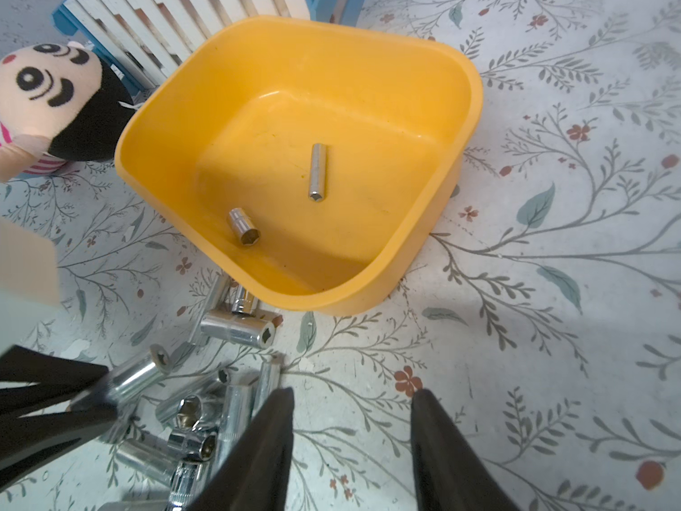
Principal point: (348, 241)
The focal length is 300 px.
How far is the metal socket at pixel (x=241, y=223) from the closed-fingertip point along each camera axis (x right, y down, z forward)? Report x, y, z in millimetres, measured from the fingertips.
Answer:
(-82, -59, 132)
